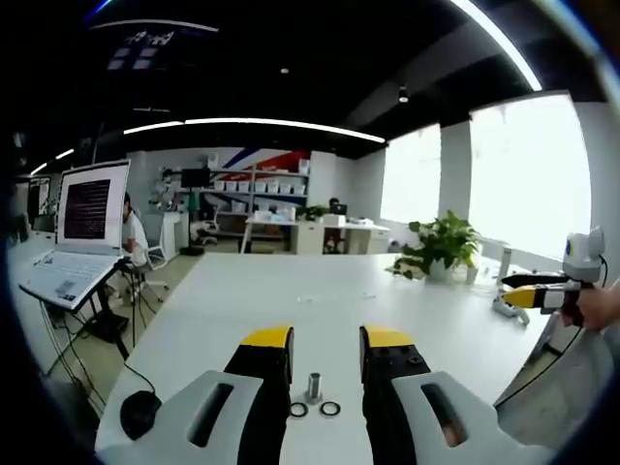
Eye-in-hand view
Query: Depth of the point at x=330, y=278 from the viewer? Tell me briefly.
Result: The point at x=330, y=278 has a depth from the camera of 88.0 centimetres.
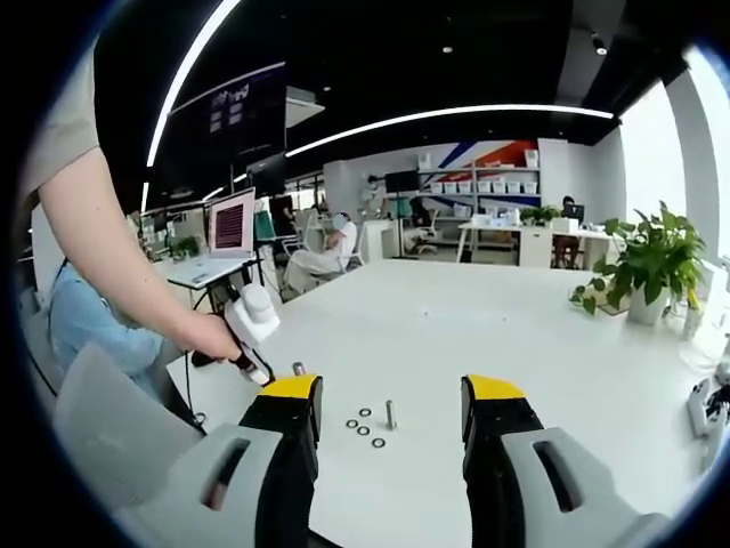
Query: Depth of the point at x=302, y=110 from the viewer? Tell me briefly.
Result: The point at x=302, y=110 has a depth from the camera of 284.1 centimetres.
